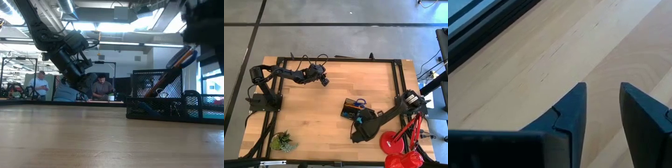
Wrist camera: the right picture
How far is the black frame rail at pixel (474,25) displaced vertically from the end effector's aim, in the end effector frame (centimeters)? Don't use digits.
Two centimetres up

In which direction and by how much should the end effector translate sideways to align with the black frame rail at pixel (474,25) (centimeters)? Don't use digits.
Eleven centimetres to the left

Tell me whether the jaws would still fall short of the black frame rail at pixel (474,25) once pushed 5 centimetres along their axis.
Yes

